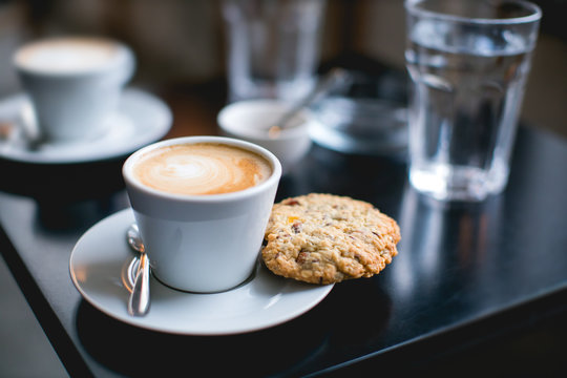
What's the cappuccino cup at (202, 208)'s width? About 0.083 m.
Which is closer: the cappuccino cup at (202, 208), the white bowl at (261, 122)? The cappuccino cup.
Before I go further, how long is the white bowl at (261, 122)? About 0.077 m.
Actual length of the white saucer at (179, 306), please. About 0.129 m.
